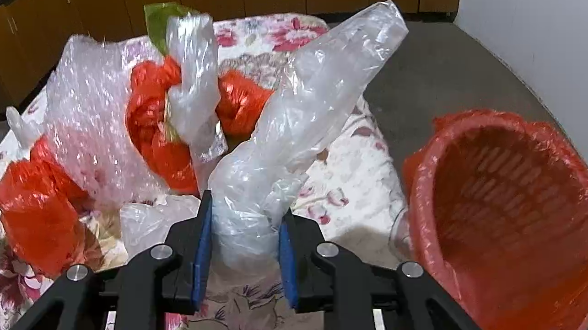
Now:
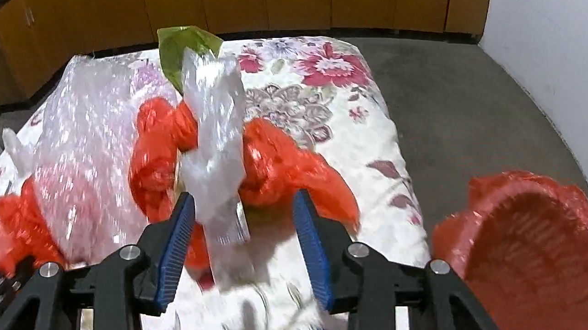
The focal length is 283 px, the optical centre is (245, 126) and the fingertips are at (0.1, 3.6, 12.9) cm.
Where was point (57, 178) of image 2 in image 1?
[65, 128]
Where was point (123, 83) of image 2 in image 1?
[115, 57]
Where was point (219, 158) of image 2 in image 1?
[198, 84]
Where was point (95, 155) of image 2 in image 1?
[96, 110]
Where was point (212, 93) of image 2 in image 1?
[190, 40]
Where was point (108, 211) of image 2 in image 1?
[109, 155]
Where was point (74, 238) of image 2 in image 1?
[80, 177]
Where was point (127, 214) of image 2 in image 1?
[125, 155]
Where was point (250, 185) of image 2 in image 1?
[226, 113]
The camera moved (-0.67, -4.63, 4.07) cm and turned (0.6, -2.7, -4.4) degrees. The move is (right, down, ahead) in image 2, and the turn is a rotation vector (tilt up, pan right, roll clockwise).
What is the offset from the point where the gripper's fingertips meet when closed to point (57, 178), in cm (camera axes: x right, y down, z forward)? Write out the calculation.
In image 1: (65, 128)
Lens distortion: too large to triangulate
Estimated depth ≈ 17.1 cm
Right of the camera ≈ -13.7 cm
Down from the camera ≈ 3.8 cm
From the fingertips = (right, down, depth) − fingertips = (-13.7, 3.8, 17.1) − (0.1, 3.6, 12.9) = (-13.8, 0.2, 4.2) cm
Between the fingers? no
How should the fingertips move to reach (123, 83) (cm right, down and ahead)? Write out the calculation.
In image 1: (115, 57)
Lens distortion: too large to triangulate
Estimated depth ≈ 27.5 cm
Right of the camera ≈ -12.8 cm
Down from the camera ≈ -4.6 cm
From the fingertips = (right, down, depth) − fingertips = (-12.8, -4.6, 27.5) − (0.1, 3.6, 12.9) = (-12.9, -8.2, 14.6) cm
Between the fingers? no
